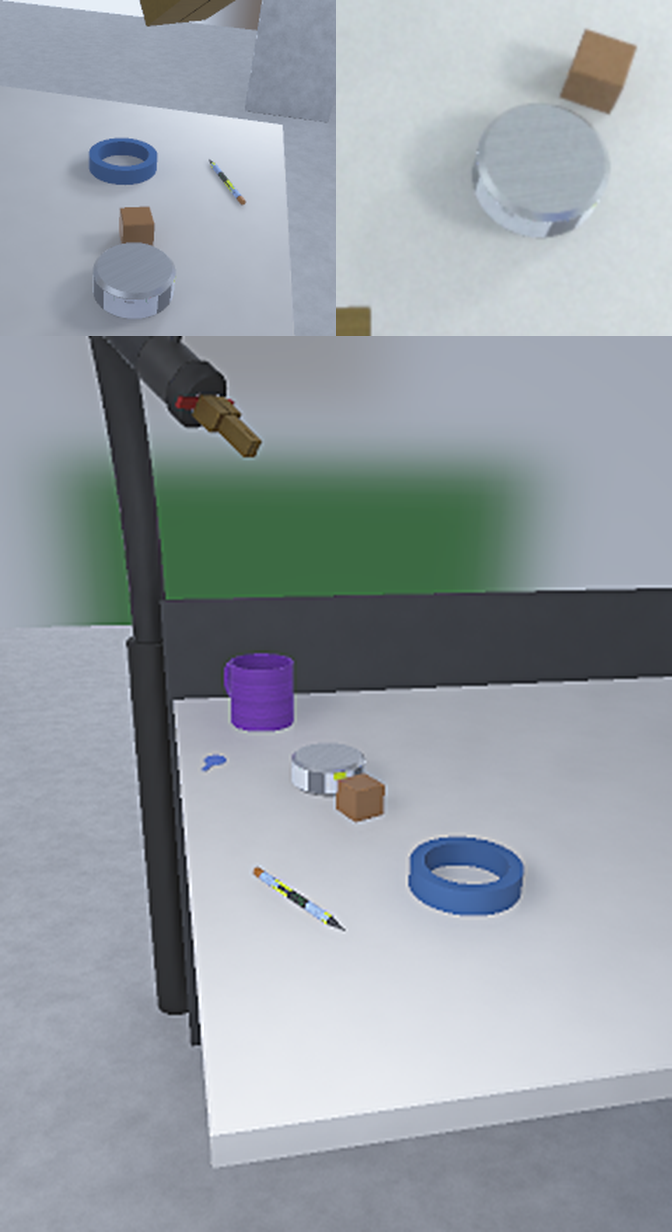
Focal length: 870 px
Question: What's the depth of the block at (598,71) in this frame in cm?
Answer: 59.3 cm.

Question: Looking at this photo, what's the depth of the surface at (644,275) in cm?
Answer: 57.2 cm.

Question: Give me the range from the camera to the can at (541,170). Measure in cm.
Answer: 55.5 cm.

Question: Estimate the distance from the camera to the surface at (422,51). Measure in cm.
Answer: 62.4 cm.

Question: How much distance separates the camera from the surface at (411,187) in cm?
Answer: 57.5 cm.

Question: Find the distance between the surface at (525,143) and the camera. Measure in cm.
Answer: 56.2 cm.

